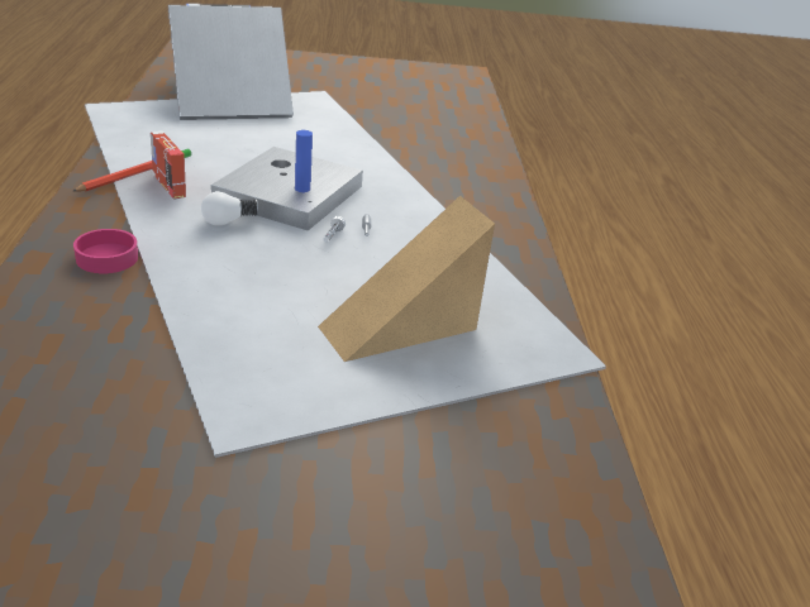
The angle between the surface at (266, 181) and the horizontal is 0 degrees.
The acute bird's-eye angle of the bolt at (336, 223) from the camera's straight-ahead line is 11 degrees.
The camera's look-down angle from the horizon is 33 degrees.
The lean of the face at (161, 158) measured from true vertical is 0 degrees.
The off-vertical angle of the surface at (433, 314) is 0 degrees.
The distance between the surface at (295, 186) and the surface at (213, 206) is 93 millimeters.
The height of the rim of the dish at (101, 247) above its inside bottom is 14 millimeters.
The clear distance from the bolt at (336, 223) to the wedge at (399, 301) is 117 millimeters.
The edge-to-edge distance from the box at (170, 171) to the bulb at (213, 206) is 49 millimeters.
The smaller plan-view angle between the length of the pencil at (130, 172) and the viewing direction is 33 degrees.
